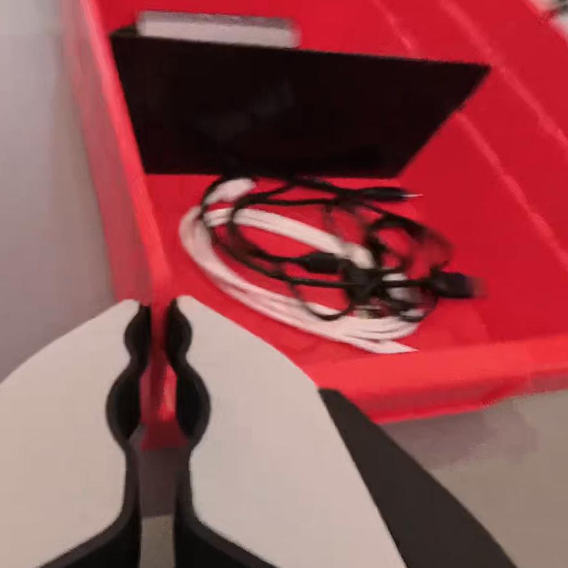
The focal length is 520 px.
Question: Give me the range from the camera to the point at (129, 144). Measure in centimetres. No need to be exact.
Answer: ~14 centimetres.

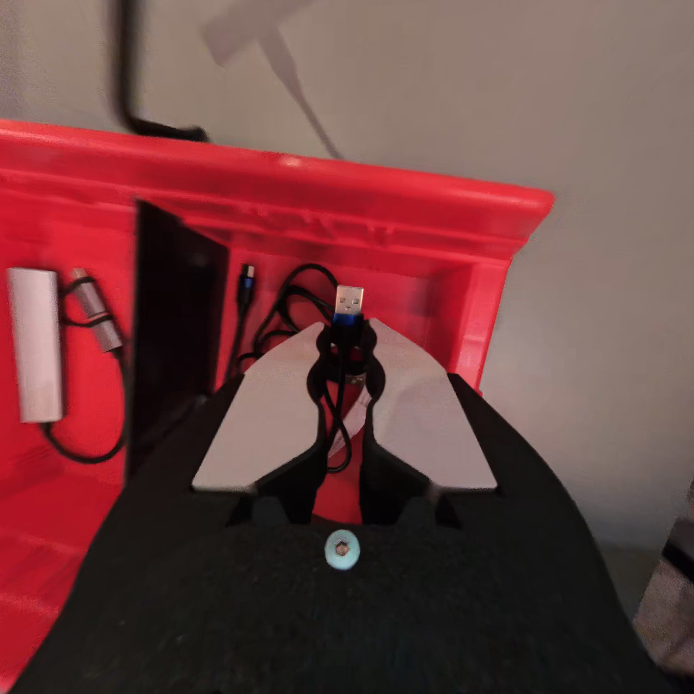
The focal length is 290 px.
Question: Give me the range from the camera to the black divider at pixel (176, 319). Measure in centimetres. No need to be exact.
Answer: ~14 centimetres.

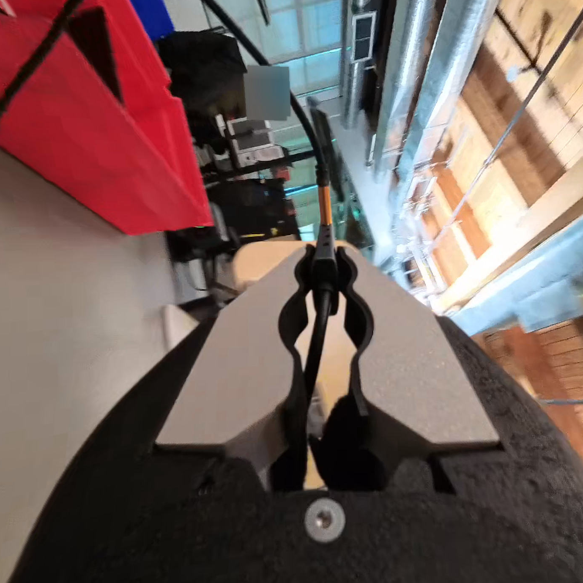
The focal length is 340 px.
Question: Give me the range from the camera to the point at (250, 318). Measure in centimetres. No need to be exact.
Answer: ~10 centimetres.

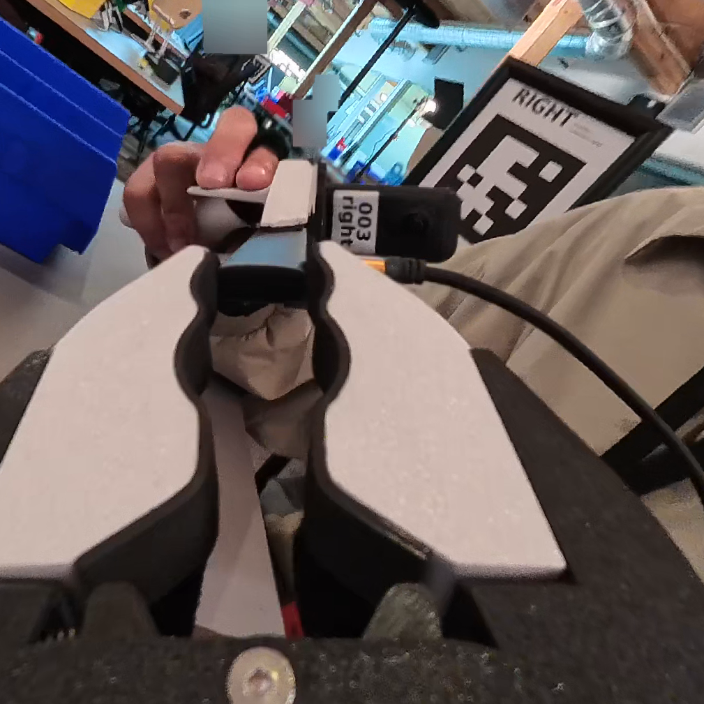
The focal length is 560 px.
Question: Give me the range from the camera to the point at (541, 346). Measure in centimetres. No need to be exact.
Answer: ~44 centimetres.

